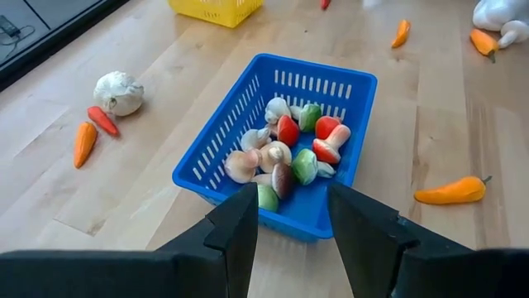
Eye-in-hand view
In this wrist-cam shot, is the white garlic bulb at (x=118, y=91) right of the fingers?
No.
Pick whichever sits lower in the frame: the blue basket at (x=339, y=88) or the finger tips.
The finger tips.
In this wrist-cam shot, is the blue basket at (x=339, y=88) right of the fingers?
Yes.
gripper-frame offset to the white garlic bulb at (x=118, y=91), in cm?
16.3 left / 2.0 up / 18.1 forward
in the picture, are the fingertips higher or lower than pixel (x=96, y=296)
Higher.
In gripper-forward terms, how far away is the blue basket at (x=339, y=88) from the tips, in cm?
15.4
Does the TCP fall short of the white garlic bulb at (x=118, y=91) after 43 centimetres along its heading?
No.
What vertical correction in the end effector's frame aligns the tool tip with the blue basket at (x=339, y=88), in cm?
2.6 up
